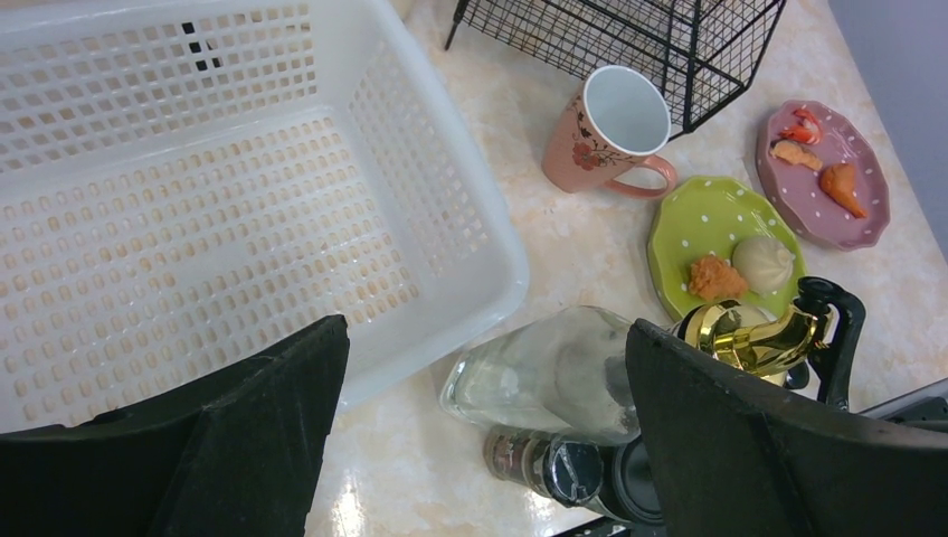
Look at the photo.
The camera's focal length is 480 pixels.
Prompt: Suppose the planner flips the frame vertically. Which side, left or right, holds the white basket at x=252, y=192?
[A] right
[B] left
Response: [B] left

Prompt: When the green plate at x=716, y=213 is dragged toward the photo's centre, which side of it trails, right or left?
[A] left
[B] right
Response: [B] right

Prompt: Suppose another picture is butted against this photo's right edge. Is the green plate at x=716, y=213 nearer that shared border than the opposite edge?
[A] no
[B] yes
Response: [B] yes

